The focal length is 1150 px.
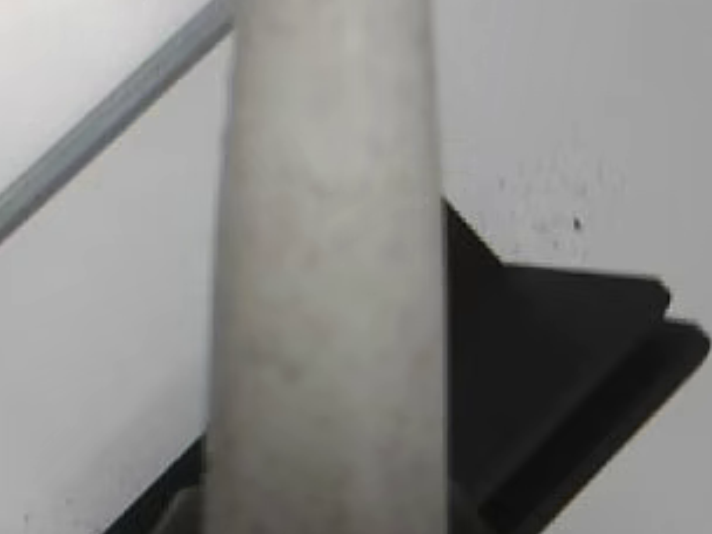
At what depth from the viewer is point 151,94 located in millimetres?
355

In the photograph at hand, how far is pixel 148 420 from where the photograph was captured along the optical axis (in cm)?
36.2

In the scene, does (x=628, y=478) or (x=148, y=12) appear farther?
(x=628, y=478)

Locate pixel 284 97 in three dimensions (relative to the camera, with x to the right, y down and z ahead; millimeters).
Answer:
(-5, -13, 88)

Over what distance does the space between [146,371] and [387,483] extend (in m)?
0.284

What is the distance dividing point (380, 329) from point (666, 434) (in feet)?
1.081

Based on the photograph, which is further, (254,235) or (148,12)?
(148,12)

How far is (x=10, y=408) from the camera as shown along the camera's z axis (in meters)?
0.354

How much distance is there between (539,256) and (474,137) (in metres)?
0.045

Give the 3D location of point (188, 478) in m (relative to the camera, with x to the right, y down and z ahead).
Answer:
(-0.053, 0.067, 0.361)

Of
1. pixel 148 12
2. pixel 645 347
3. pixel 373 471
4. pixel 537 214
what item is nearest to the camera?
pixel 373 471

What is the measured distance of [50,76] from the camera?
0.348m

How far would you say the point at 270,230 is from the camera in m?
0.087

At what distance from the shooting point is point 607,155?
387 mm

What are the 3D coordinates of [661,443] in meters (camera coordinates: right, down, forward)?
(0.105, 0.061, 0.395)

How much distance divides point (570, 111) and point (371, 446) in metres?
0.312

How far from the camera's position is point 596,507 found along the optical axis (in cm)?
39.1

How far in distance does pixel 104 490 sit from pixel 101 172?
100mm

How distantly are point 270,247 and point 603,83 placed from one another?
31.6cm

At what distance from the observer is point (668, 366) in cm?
26.9

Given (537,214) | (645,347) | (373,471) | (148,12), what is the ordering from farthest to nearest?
(537,214) > (148,12) > (645,347) > (373,471)

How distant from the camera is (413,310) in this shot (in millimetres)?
89

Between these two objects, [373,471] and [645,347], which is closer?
[373,471]
